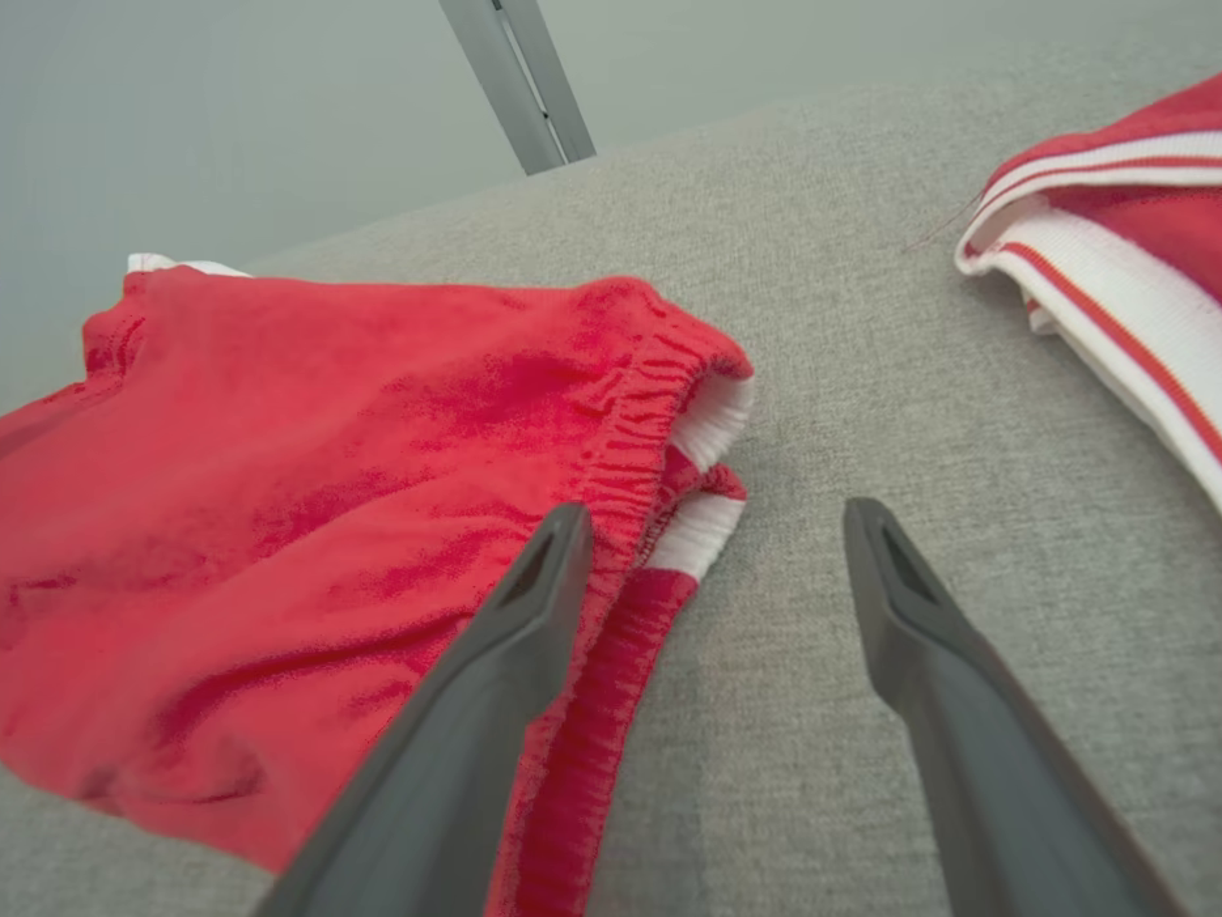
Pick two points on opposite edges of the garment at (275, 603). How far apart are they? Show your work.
Actual size ≈ 13.3 cm
Endpoints: (199, 840), (378, 286)
Size in the image = √((378 − 199)² + (840 − 286)²) = 582 px
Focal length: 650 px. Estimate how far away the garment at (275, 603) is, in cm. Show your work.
Distance from the camera = focal length × actual size ÷ size in the image = 650 × 13.3 ÷ 582 = 14.9 cm
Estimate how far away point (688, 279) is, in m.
0.202
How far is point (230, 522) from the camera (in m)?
0.148
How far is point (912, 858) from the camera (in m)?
0.097
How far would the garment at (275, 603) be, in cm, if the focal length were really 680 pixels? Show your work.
Distance from the camera = focal length × actual size ÷ size in the image = 680 × 13.3 ÷ 582 = 15.5 cm
